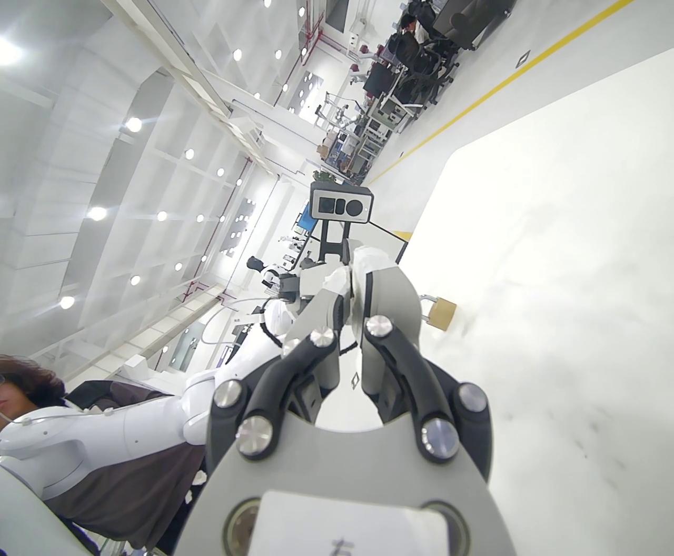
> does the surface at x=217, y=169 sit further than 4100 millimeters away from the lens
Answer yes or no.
Yes.
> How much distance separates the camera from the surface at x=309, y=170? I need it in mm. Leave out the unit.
6352
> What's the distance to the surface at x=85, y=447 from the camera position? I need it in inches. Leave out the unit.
16.5
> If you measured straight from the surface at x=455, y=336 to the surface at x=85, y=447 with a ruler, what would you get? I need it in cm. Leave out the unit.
68.7
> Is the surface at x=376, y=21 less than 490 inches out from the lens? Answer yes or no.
Yes.
